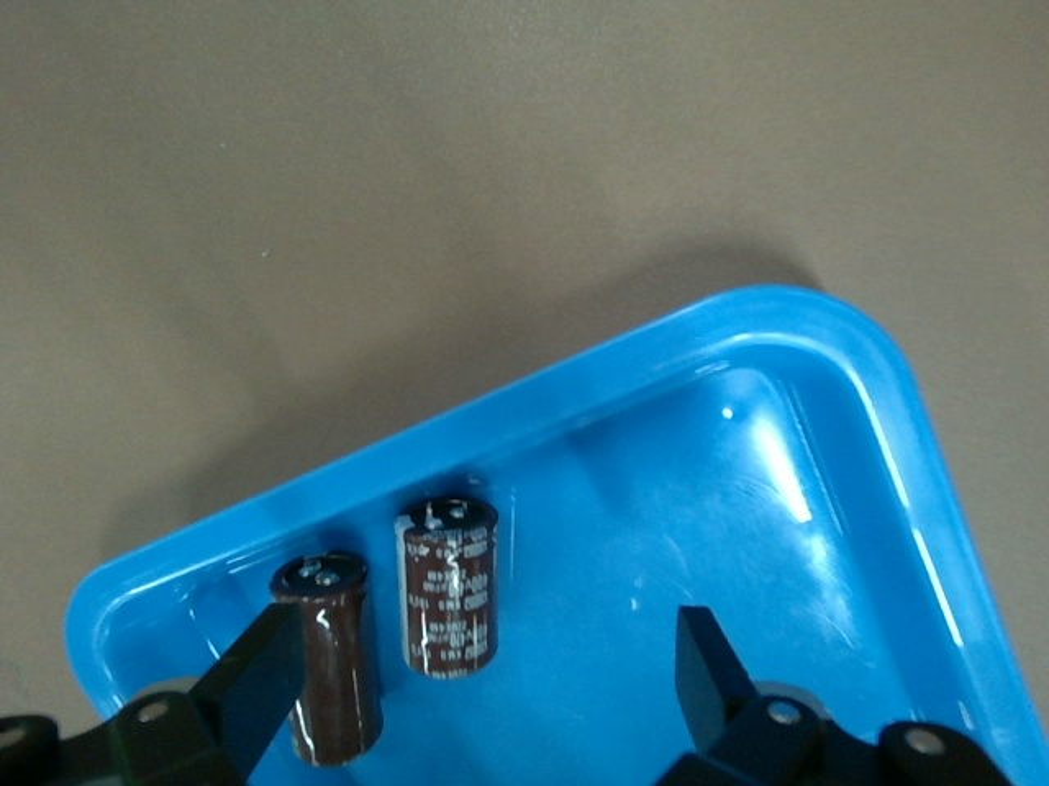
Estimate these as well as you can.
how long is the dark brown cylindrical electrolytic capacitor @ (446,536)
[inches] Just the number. 2.0
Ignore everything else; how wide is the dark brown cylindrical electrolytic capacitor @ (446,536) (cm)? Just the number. 2.7
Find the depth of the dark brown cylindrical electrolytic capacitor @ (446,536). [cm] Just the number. 17.4
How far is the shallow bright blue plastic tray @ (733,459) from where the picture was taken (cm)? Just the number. 18.3
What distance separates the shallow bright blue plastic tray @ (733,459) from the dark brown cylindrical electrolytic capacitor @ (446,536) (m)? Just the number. 0.084
